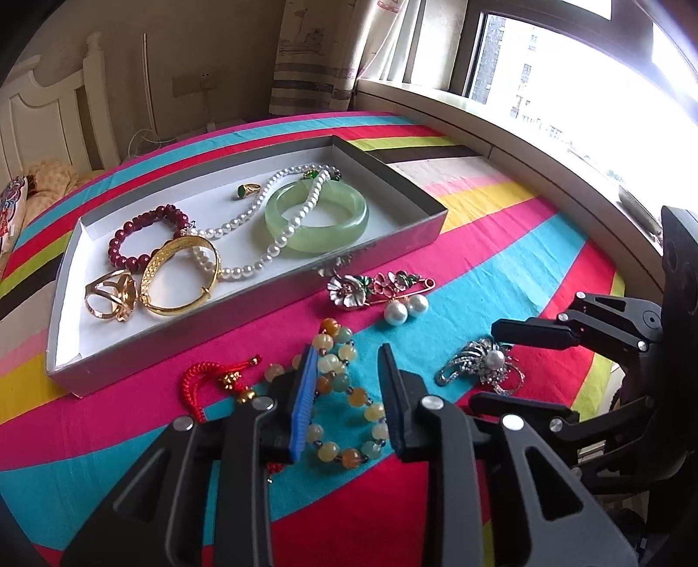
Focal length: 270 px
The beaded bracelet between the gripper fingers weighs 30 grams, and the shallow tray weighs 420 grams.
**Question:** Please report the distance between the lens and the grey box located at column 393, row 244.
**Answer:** Roughly 17.6 cm.

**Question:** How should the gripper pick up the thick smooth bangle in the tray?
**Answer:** Grip its rim gently and lift it slowly, because it could chip or crack if squeezed or dropped.

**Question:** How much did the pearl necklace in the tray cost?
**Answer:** Can't tell from the photo

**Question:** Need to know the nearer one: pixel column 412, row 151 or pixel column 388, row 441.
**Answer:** Should be pixel column 388, row 441.

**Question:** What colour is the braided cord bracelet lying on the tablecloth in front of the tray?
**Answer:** Red

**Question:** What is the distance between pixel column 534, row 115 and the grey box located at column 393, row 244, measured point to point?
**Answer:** approx 93.3 cm

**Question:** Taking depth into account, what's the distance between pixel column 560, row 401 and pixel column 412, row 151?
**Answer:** I'd say 36.1 cm.

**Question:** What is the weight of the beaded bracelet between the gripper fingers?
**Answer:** The beaded bracelet weighs 30 grams.

